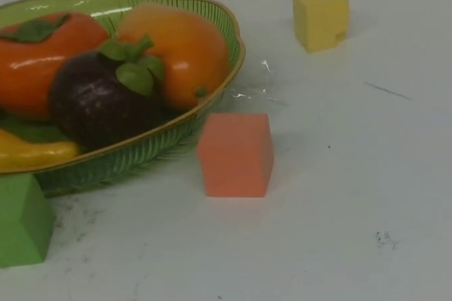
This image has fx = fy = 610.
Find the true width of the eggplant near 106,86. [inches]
I'd say 2.9 inches.
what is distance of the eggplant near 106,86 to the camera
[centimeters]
Roughly 36.4 centimeters from the viewpoint.
